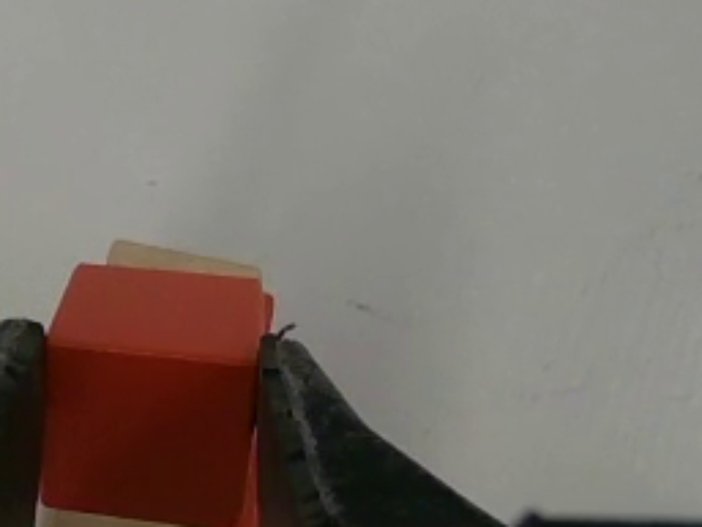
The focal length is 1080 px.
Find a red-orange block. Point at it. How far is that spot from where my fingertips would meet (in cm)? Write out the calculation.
Where the fingertips would meet: pixel (150, 365), depth: about 14.9 cm
Red-orange block: pixel (154, 350), depth: about 14.5 cm
Forward = object depth - fingertip depth = 14.5 - 14.9 = -0.4 cm
Right of the fingertips: about 0.1 cm
Down from the fingertips: about -0.2 cm
Straight-line distance = sqrt(forward^2 + right^2 + down^2) = sqrt((-0.4)^2 + 0.1^2 + (-0.2)^2) = 0.5 cm
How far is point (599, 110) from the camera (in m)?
0.30
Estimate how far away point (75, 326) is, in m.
0.15
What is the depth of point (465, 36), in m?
0.31
